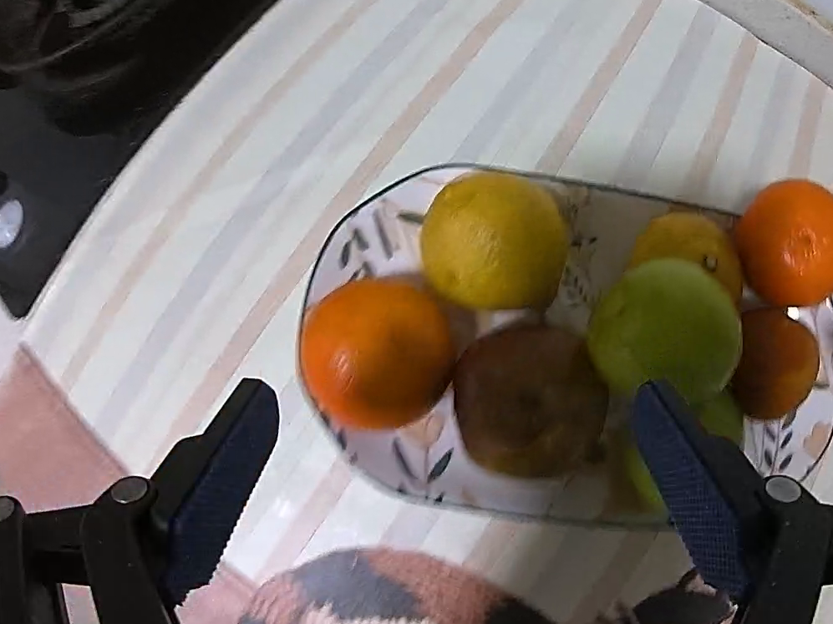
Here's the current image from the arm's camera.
Q1. For a two-finger grasp, how wide is the brown fruit near <530, 396>?
A1. 58 mm

Q2. open gripper how much for the yellow lemon near <492, 234>?
A2. 61 mm

Q3. checking depth order, the brown fruit near <530, 396> or the black gas hob nearer the camera?
A3. the brown fruit

Q4. Please compare the yellow lemon near <492, 234> and the green fruit near <668, 324> and say which is nearer to the camera.
A4. the green fruit

Q5. how far is it the yellow lemon near <492, 234> to the brown fruit near <530, 396>
A5. 63 mm

